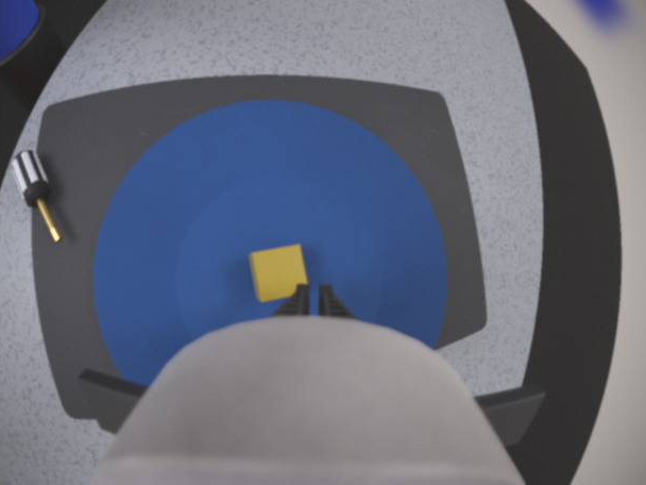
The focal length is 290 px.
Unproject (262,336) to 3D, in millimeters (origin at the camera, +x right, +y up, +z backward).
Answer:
(-9, -14, -42)

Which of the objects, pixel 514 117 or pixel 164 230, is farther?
pixel 514 117

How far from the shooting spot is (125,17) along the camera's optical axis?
181 mm

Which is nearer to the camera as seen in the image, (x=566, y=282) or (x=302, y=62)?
(x=302, y=62)

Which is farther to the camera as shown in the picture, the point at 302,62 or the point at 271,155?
the point at 302,62

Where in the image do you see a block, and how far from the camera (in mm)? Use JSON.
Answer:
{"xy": [277, 271], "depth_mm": 173}

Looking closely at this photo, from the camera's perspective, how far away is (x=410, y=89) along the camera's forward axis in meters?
0.27

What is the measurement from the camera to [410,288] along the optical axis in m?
0.23

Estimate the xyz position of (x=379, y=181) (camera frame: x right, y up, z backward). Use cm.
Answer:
(4.5, 4.8, -22.7)

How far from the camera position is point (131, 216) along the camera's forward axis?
16.4 cm

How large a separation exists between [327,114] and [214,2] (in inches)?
7.09

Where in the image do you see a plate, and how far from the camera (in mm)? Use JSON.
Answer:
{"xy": [255, 203], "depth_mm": 203}

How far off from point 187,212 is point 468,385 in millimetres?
308

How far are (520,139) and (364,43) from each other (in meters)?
0.25

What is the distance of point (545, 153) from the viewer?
1881 mm

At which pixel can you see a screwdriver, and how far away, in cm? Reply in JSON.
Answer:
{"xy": [34, 186], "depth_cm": 13.3}

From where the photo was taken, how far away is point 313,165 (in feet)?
0.71

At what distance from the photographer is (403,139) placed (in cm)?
25.5

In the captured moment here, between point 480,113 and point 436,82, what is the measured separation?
0.240 feet

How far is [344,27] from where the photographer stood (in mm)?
254
